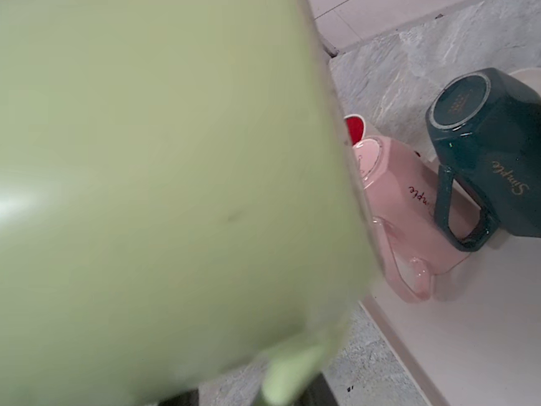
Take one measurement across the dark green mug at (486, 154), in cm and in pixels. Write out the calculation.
Real size ~ 12.5 cm
Edge pixels: (445, 87), (536, 236)
Apparent size = sqrt((536 - 445)**2 + (236 - 87)**2) = 175 px
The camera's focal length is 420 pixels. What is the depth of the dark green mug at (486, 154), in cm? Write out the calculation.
Depth = focal length * real size / apparent size = 420 * 12.5 / 175 = 30.0 cm
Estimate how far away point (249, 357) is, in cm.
6.2
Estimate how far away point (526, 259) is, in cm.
31.6
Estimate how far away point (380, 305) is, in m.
0.404
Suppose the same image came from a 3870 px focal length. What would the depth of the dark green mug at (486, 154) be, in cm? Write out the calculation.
Depth = focal length * real size / apparent size = 3870 * 12.5 / 175 = 276.4 cm
